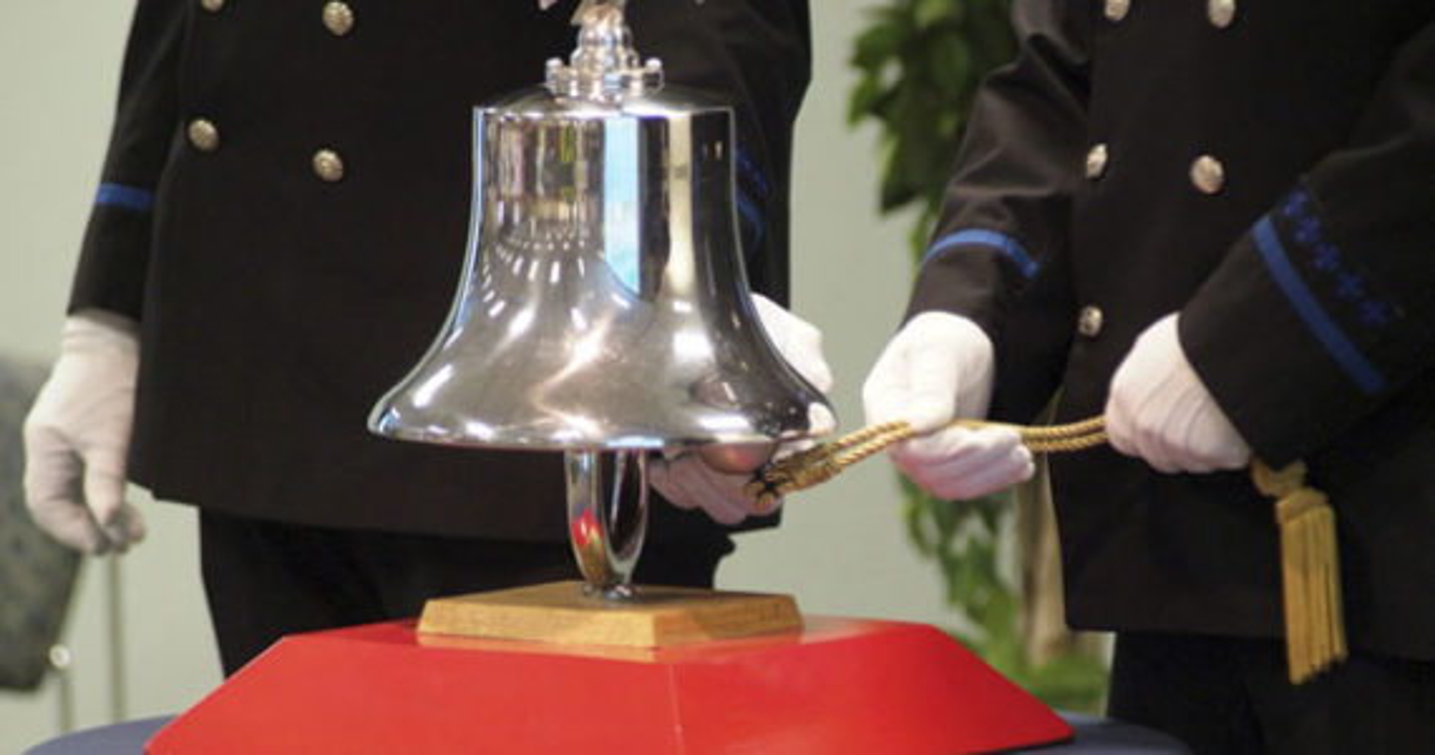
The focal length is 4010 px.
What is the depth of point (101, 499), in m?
3.194
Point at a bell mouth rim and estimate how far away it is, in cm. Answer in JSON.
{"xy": [580, 444], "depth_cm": 244.4}
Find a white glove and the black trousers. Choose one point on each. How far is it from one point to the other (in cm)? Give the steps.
White glove: pixel (86, 436), depth ≈ 318.7 cm
Black trousers: pixel (381, 577), depth ≈ 301.4 cm
Gap in the image plane ≈ 26.9 cm
Depth gap = 318.7 − 301.4 = 17.3 cm
Total distance = √(gap in the image plane² + depth gap²) = √(26.9² + 17.3²) = 32.0 cm
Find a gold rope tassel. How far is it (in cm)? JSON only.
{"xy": [1058, 439], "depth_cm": 271.3}
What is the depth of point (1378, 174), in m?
2.663
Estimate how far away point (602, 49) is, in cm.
259.2
